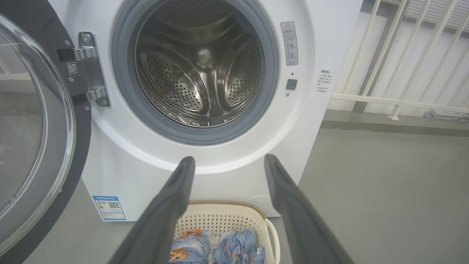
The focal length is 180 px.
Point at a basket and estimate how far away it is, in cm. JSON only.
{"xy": [220, 217], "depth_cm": 52.6}
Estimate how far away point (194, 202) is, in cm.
49.6
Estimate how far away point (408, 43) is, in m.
1.222
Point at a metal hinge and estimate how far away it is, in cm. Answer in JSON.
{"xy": [83, 54], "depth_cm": 30.5}
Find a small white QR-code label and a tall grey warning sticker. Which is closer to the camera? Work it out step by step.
Small white QR-code label: pixel (108, 204), depth: about 49.8 cm
Tall grey warning sticker: pixel (288, 30), depth: about 34.6 cm
Comparison: 34.6 < 49.8
Closer: tall grey warning sticker
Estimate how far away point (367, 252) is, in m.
0.557
